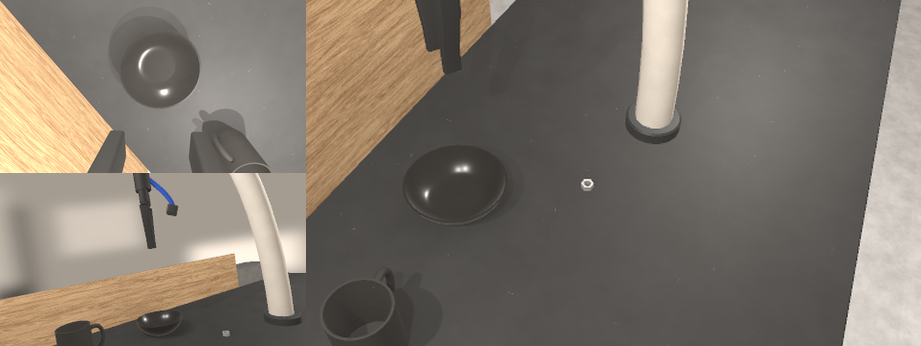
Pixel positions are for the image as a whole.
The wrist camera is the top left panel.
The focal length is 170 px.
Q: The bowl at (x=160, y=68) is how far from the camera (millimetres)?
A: approximately 334 mm
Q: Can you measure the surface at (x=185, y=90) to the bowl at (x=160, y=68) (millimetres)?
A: approximately 63 mm
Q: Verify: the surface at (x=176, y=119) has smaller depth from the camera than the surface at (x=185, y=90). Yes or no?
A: no
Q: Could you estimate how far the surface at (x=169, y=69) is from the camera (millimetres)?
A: approximately 334 mm
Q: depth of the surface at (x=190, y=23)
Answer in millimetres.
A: approximately 309 mm
